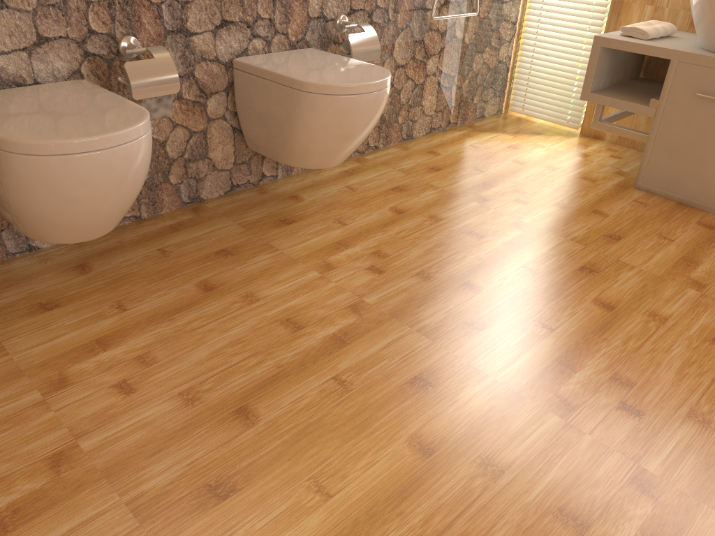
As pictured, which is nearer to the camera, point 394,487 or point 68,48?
point 394,487

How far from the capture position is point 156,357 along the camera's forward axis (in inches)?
60.2

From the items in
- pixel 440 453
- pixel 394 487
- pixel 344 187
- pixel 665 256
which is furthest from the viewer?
pixel 344 187

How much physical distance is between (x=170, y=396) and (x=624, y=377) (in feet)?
3.62

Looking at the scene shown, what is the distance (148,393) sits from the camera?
4.65 feet

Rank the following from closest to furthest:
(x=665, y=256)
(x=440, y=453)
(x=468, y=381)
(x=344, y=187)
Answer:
1. (x=440, y=453)
2. (x=468, y=381)
3. (x=665, y=256)
4. (x=344, y=187)

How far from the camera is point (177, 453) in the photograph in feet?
4.17

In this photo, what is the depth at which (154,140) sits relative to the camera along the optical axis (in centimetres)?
205

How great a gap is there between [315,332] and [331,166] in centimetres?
76

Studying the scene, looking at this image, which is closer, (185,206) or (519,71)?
(185,206)

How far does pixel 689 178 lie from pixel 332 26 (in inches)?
60.6

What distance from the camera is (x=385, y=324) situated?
66.8 inches

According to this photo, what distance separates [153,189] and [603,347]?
151 centimetres

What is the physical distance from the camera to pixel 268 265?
76.4 inches

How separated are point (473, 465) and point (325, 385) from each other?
39cm

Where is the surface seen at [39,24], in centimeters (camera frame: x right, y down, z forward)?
(-86, -66, 168)

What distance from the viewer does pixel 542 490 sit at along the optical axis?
4.04ft

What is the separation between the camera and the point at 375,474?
4.09 feet

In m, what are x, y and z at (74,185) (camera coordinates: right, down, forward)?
(-0.65, -0.19, 1.43)

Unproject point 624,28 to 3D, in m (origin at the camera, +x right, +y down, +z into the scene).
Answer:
(1.10, -0.99, 2.56)

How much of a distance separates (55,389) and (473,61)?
2503 mm

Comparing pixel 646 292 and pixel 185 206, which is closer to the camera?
pixel 646 292

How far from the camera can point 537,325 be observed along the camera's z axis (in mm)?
1729
